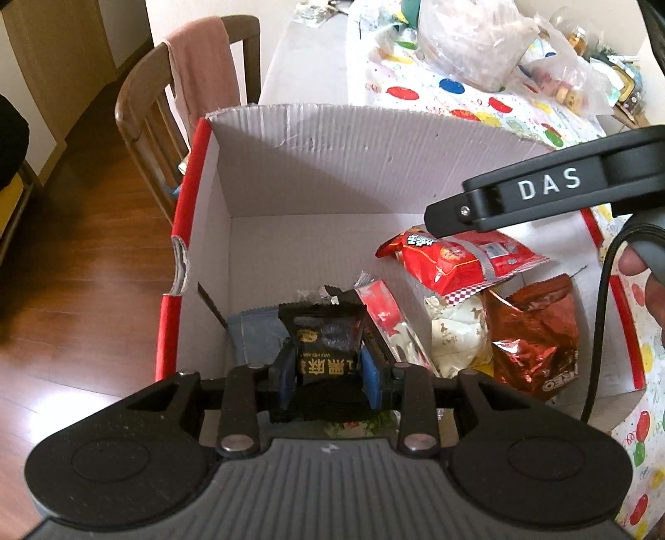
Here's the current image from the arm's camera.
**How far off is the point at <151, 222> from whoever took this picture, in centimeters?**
Depth: 106 centimeters.

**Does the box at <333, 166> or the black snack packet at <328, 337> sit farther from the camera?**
My answer is the box.

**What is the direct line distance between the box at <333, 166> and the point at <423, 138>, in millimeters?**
It comes to 67 millimeters.

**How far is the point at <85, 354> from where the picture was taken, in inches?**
Close to 32 inches.

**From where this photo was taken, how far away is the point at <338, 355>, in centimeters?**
13 centimeters, roughly.

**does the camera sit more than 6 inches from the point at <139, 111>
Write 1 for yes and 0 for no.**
1

